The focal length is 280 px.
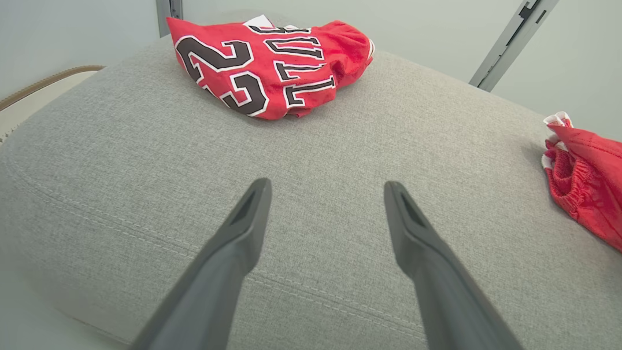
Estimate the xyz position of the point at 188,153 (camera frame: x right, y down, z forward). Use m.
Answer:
(-0.104, -0.019, 0.243)

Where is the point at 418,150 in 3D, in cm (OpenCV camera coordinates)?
(11.8, -2.7, 30.7)

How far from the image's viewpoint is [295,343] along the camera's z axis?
8.79 inches

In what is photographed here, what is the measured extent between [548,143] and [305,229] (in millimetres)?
348

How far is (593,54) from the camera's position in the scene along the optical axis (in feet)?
2.34

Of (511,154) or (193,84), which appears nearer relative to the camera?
(193,84)

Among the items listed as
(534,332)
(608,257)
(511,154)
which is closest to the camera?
(534,332)

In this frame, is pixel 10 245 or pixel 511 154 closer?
pixel 10 245

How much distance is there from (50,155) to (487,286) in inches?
14.75

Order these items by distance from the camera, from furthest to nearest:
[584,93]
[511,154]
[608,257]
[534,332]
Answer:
[584,93] → [511,154] → [608,257] → [534,332]

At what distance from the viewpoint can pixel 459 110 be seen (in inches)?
15.58

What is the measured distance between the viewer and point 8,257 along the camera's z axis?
24.2cm

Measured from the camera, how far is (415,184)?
0.903 feet

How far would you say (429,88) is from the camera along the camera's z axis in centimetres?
42.2

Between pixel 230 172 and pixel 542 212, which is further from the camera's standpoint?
pixel 542 212

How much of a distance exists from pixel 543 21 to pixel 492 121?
0.57 m

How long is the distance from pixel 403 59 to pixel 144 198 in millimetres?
455

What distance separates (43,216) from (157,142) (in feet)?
0.33

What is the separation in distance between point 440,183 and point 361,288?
14.0cm

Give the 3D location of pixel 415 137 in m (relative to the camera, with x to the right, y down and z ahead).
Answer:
(0.120, -0.043, 0.321)

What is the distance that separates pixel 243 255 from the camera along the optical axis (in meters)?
0.08

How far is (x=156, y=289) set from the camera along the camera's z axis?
0.726ft

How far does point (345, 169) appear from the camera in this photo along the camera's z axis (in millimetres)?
268
